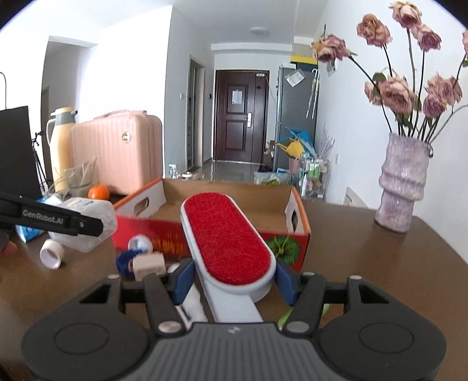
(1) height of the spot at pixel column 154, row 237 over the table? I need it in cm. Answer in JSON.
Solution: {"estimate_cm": 4.0}
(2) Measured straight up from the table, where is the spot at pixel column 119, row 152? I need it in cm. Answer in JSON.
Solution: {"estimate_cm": 13.4}
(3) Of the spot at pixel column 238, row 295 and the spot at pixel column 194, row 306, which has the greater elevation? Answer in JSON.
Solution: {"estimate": "spot at pixel column 238, row 295"}
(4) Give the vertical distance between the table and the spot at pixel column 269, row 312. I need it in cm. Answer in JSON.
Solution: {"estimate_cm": 0.0}
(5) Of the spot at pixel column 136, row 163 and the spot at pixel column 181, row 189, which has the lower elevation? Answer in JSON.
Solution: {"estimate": "spot at pixel column 181, row 189"}
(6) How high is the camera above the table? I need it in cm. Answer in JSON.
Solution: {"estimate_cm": 21.8}
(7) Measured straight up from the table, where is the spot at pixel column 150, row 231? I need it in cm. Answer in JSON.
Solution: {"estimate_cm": 5.0}
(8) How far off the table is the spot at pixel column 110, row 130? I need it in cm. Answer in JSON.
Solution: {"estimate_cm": 19.8}
